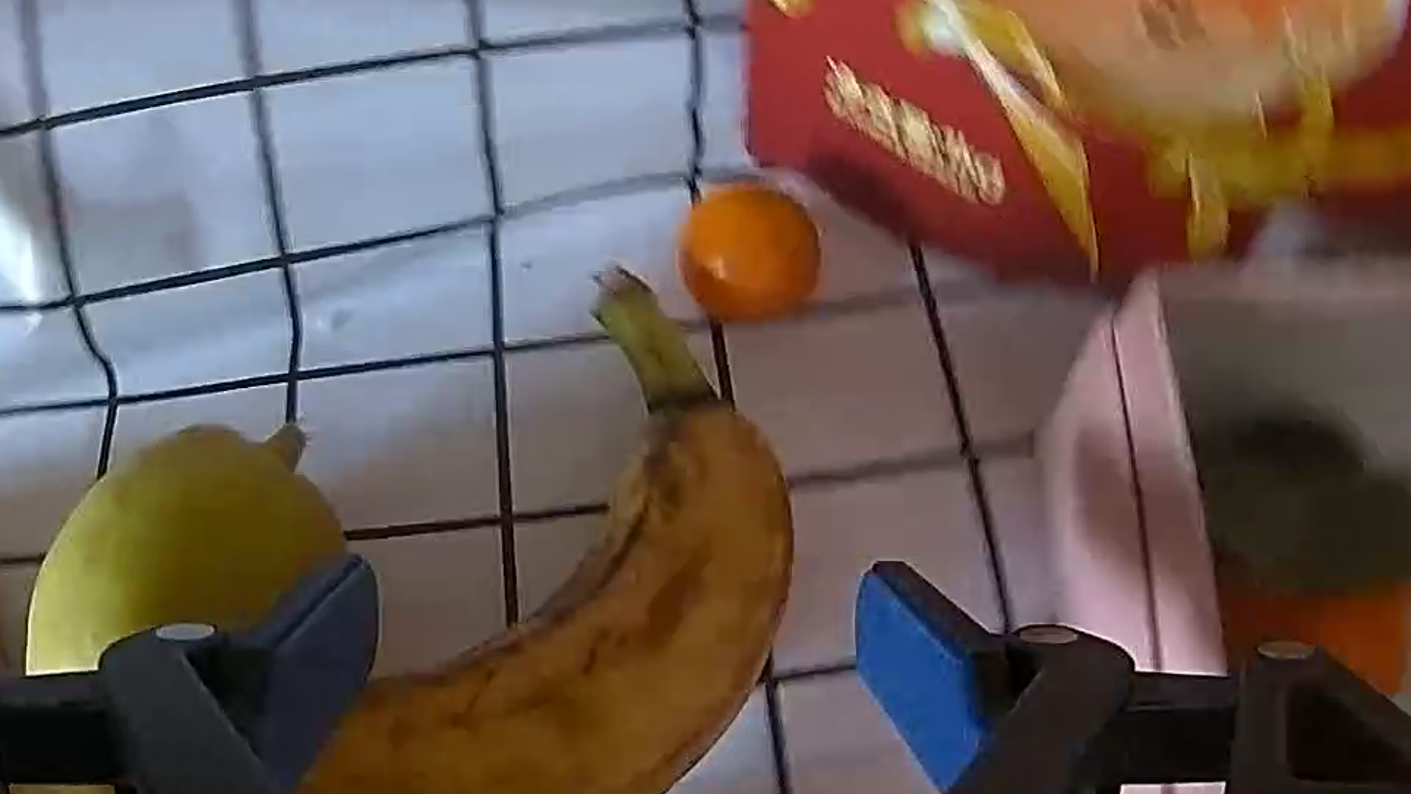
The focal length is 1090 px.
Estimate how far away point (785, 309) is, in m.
0.225
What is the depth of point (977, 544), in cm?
20.1
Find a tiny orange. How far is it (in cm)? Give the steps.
Location: (748, 242)
Edge pixels: (680, 260), (818, 243)
Size in the image = √((818 - 680)² + (260 - 243)²) = 139 px
Real size ≈ 2.8 cm
Depth = focal length · real size / size in the image = 1090 · 2.8 / 139 = 22.0 cm
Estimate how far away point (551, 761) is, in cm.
15.0
